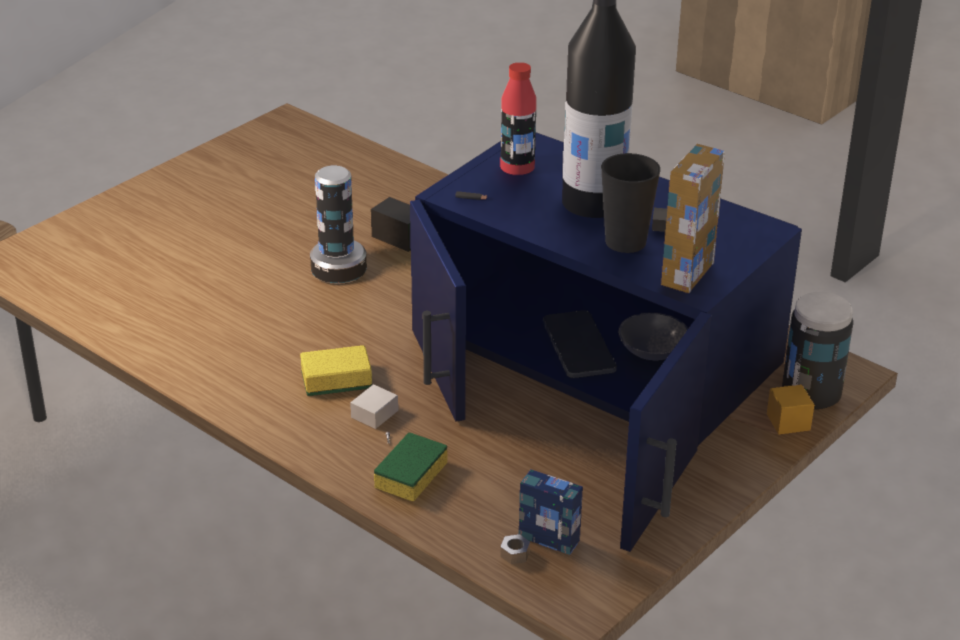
Prompt: Range to the block at <392, 223>? Roughly is fine. Spell it out.
Response: Two hundred sixty-four centimetres.

Prompt: which is nearer, the cup at <628, 199> or the spot at <25, 159>
Response: The cup at <628, 199>.

Prompt: Which object, the spot at <846, 450> or the spot at <358, 406>, has more distance to the camera?
Response: The spot at <846, 450>.

Prompt: distance camera the sponge at <410, 466>
Roughly is fine. Spell it out.
Response: Two hundred seventeen centimetres.

Prompt: please estimate depth for the bowl at <651, 335>
Roughly is fine. Spell it out.
Response: Two hundred forty-two centimetres.

Prompt: Of the spot at <603, 46> and the spot at <141, 144>, which has the smaller depth?
Response: The spot at <603, 46>.

